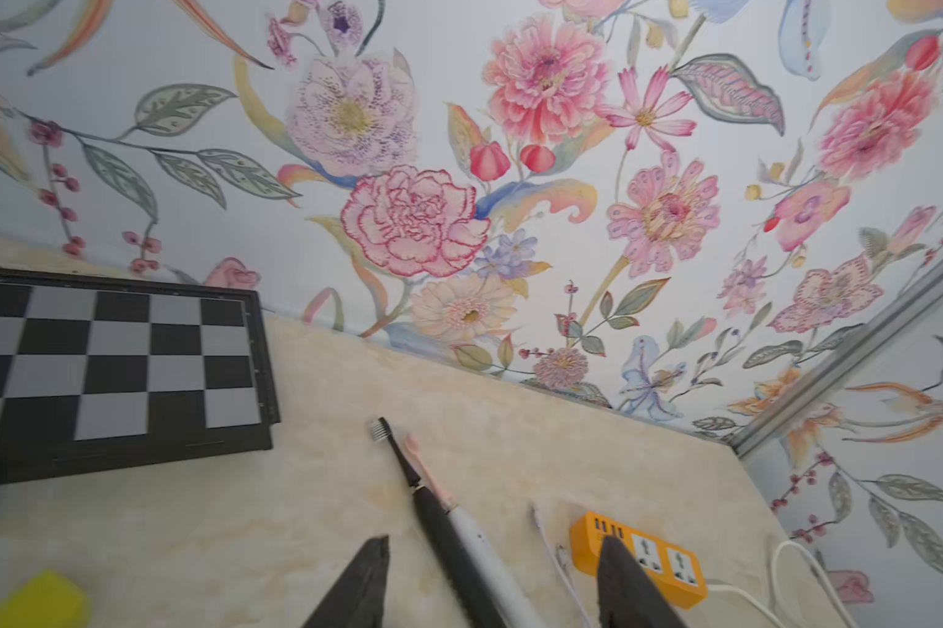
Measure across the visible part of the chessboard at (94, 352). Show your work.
True size ≈ 15.5 cm
Endpoints: (94, 277), (94, 471)
Apparent size = 471 - 277 = 194 px
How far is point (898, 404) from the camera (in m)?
0.670
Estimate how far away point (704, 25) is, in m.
0.398
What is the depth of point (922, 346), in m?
0.663
